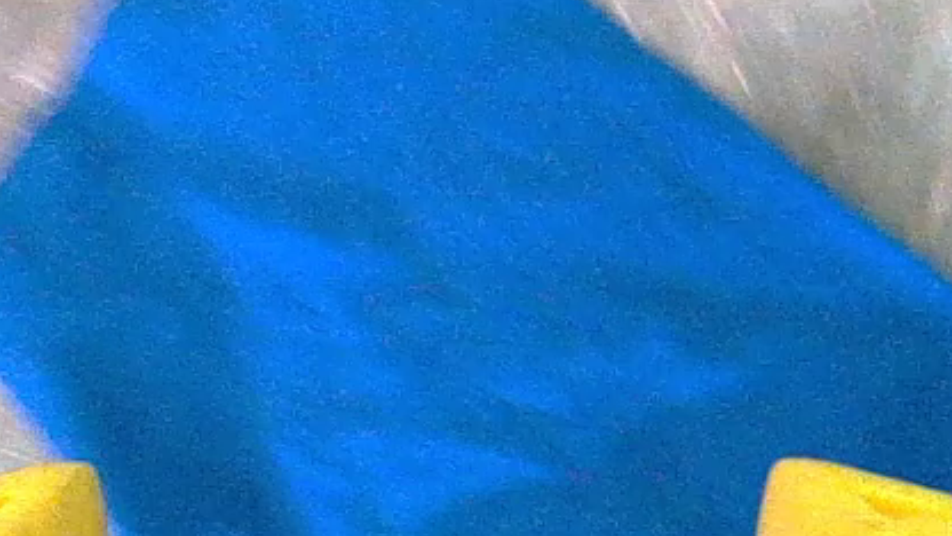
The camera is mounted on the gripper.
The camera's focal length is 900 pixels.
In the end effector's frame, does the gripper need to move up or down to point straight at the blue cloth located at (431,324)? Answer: down
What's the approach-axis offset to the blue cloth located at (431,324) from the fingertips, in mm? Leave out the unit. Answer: 76
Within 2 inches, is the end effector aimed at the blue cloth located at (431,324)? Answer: Yes
